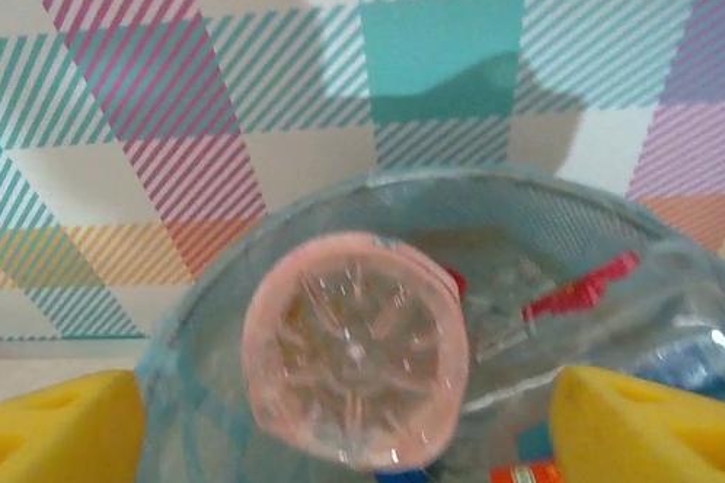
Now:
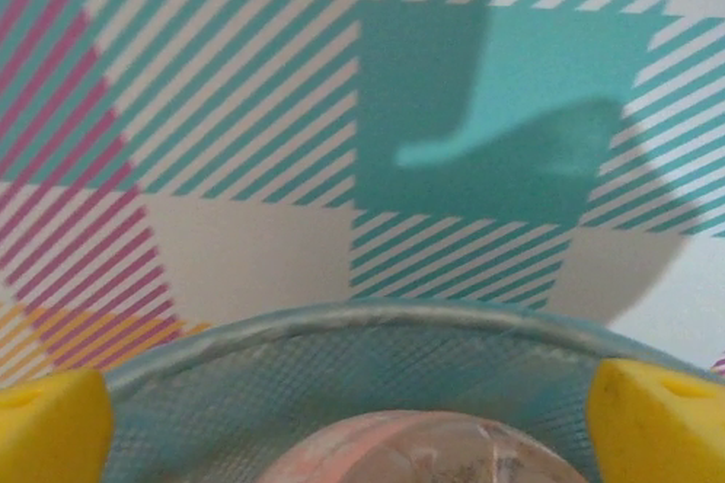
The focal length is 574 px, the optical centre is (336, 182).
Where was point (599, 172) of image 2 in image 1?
[515, 82]
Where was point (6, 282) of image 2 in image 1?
[156, 208]
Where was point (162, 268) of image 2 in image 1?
[256, 182]
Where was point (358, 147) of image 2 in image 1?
[371, 87]
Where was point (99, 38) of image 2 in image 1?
[214, 45]
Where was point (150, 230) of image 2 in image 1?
[248, 157]
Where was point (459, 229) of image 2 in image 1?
[440, 127]
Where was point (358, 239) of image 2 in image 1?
[379, 140]
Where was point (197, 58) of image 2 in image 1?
[271, 48]
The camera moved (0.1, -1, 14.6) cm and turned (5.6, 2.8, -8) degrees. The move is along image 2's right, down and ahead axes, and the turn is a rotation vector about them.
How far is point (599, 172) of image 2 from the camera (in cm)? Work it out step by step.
Same point in image 1: (515, 82)
Lens distortion: small
Without the rotation = (515, 82) rotated by (-5.6, -2.8, 8) degrees = (491, 163)
Shift in x = 491 - 599 = -108 px
Pixels from centre = 491 - 336 = 155 px
Depth = (focal length · move right - pixels from centre · move ahead) / shift = (574 · 0.1 - 155 · 14.6) / (-108) = (57.4 - 2263) / (-108) = -2205.6 / (-108) = 20.4 cm
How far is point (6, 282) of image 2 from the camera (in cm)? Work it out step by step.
Same point in image 1: (156, 208)
Lens distortion: small
Without the rotation = (156, 208) rotated by (-5.6, -2.8, 8) degrees = (117, 237)
Shift in x = 117 - 6 = 111 px
Pixels from centre = 117 - 336 = -219 px
Depth = (focal length · move right - pixels from centre · move ahead) / shift = (574 · 0.1 - (-219) · 14.6) / 111 = (57.4 - (-3197.4)) / 111 = 3254.8 / 111 = 29.3 cm
